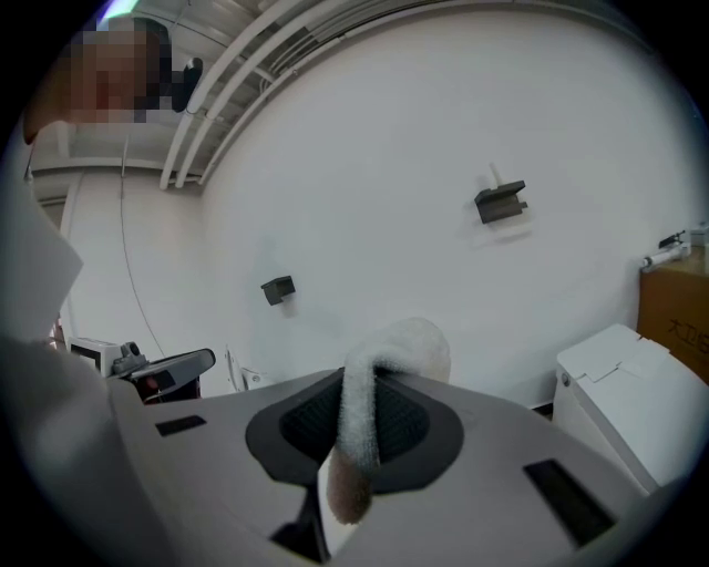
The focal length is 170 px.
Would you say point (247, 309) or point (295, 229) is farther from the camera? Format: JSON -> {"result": "point (247, 309)"}
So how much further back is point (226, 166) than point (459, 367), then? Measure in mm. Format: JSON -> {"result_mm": 533}
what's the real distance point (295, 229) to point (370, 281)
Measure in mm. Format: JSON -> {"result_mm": 557}
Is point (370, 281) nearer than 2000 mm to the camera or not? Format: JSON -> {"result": true}
